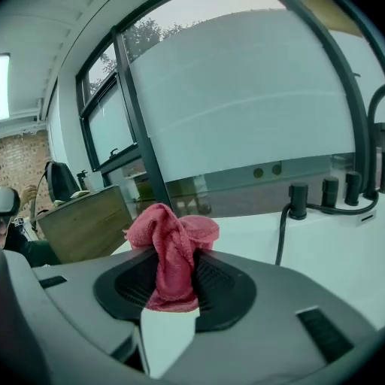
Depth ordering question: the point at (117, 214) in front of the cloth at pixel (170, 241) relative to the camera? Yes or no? no
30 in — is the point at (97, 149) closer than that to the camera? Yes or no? no
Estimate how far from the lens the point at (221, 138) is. 62.9 cm
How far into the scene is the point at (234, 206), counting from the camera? 77.0 cm
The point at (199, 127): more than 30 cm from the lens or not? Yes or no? yes
